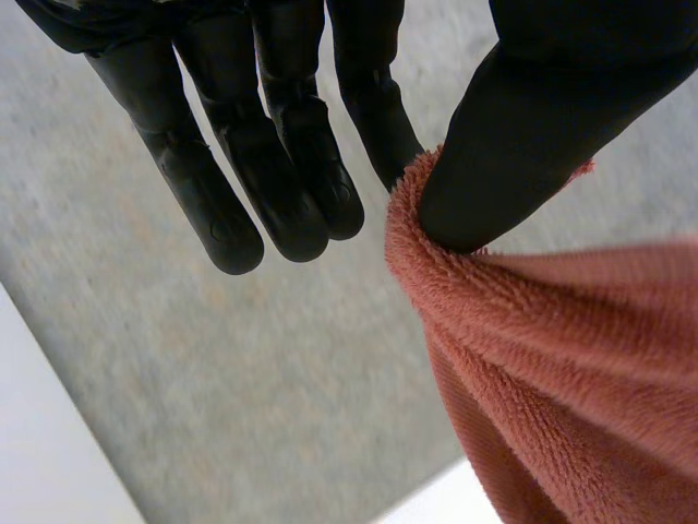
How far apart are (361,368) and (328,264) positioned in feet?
0.574

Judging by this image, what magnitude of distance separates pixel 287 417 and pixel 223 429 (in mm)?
102

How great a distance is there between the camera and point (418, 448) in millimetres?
684

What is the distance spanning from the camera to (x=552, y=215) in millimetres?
726

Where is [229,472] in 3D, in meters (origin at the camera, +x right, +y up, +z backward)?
(-0.188, -0.322, -0.664)

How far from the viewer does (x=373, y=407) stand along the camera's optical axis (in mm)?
684

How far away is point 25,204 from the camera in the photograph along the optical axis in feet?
2.205

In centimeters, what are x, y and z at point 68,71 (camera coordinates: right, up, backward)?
(-45.9, 31.6, -69.0)

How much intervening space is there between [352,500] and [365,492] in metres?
0.024

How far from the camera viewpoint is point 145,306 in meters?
0.674

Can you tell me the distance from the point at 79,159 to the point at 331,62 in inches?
17.36

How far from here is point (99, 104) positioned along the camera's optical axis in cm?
69.1

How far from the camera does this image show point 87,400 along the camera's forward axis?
2.160 feet

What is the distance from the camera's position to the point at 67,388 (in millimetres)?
655

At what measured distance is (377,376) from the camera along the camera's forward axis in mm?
689

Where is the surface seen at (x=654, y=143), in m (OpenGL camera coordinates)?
(0.537, 0.215, -0.747)

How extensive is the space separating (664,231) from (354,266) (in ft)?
1.782

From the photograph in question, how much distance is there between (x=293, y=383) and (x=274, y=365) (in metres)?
0.043
